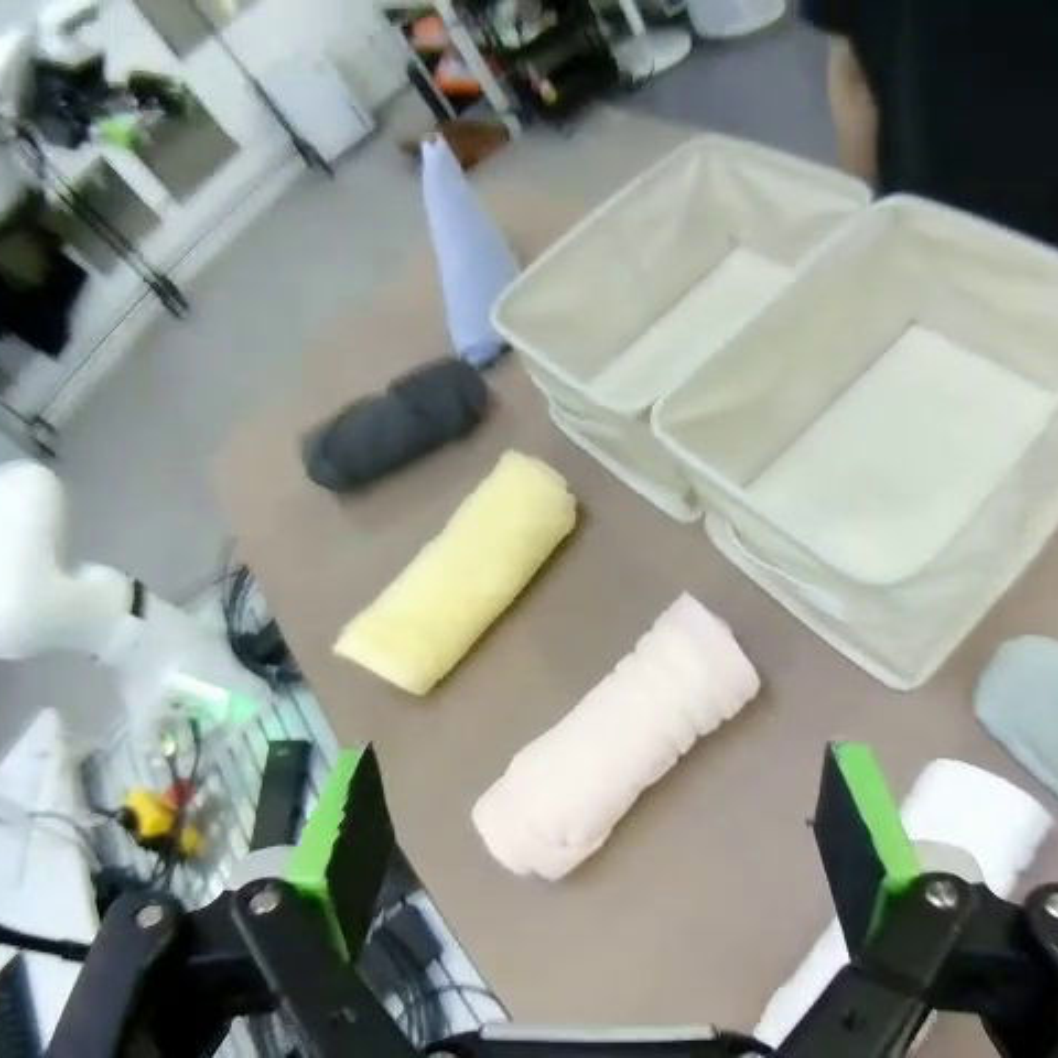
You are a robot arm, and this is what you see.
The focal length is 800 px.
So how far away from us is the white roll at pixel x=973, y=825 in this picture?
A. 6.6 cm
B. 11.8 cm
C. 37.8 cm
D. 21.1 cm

C.

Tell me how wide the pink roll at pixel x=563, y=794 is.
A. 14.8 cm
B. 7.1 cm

B.

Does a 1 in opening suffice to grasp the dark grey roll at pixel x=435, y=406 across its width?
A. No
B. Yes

A.

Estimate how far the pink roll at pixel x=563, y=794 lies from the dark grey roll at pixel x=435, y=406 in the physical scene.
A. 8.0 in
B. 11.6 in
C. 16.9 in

C.

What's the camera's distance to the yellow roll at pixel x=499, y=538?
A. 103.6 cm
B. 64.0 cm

B.

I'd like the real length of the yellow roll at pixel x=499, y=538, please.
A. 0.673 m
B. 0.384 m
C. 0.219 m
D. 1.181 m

C.

